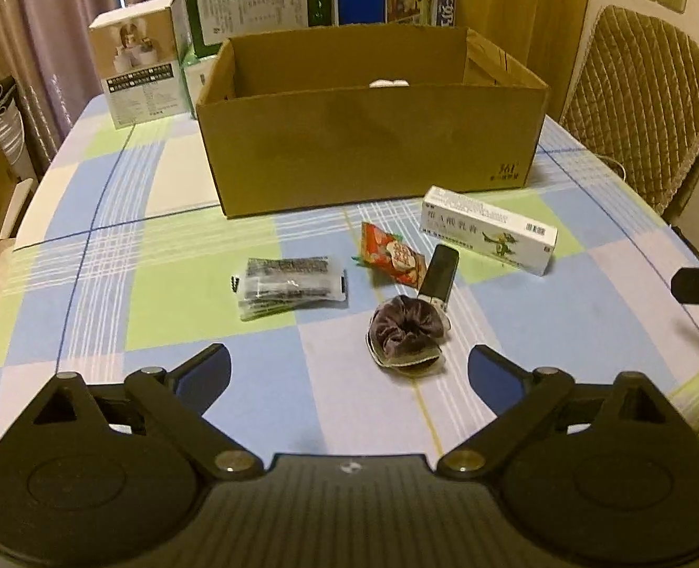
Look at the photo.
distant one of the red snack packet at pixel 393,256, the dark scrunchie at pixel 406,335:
red snack packet
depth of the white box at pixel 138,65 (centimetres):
46
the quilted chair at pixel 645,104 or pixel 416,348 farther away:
quilted chair at pixel 645,104
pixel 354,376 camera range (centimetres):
28
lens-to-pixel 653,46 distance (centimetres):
57
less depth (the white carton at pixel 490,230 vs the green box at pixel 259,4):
white carton
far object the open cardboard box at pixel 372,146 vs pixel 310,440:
open cardboard box at pixel 372,146
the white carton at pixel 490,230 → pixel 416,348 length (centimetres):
14
